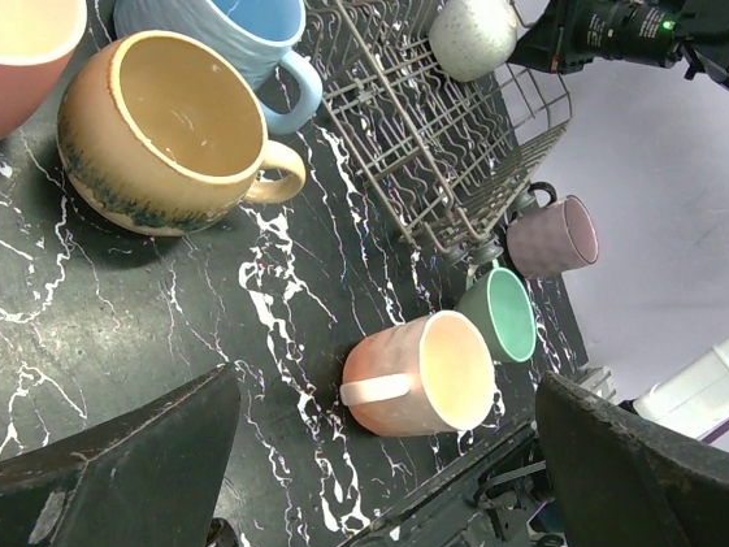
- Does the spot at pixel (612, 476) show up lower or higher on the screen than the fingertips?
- lower
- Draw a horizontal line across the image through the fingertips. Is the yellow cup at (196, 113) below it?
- no
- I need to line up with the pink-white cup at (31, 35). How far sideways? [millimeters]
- left 160 millimeters
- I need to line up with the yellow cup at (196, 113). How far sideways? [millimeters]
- left 116 millimeters
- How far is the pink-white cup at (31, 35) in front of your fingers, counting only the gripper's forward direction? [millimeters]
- 158 millimeters
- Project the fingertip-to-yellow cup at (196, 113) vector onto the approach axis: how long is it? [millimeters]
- 205 millimeters
